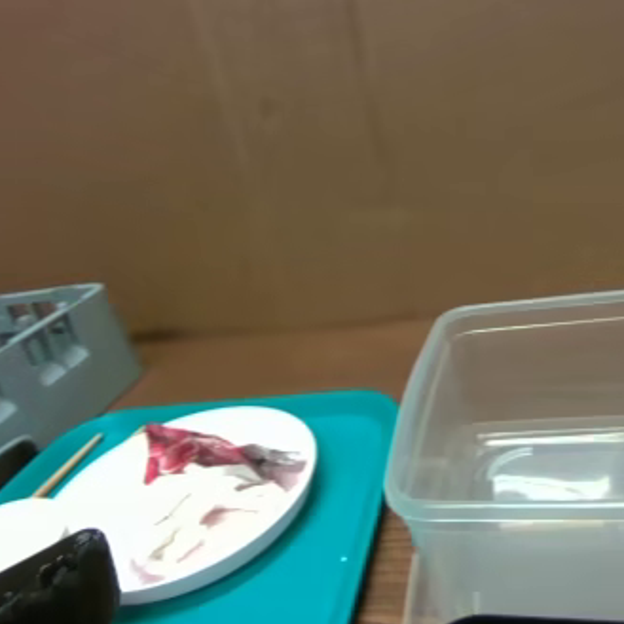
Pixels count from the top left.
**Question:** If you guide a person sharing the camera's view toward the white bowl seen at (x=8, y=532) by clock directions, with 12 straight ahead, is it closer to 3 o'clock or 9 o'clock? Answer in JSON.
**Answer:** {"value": "9 o'clock"}

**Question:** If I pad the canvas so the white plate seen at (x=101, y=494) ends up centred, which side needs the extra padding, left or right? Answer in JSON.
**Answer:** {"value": "left"}

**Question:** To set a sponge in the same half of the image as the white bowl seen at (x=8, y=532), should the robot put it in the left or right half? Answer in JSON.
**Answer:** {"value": "left"}

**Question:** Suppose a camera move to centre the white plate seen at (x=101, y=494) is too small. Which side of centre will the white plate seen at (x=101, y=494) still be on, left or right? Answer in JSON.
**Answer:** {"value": "left"}

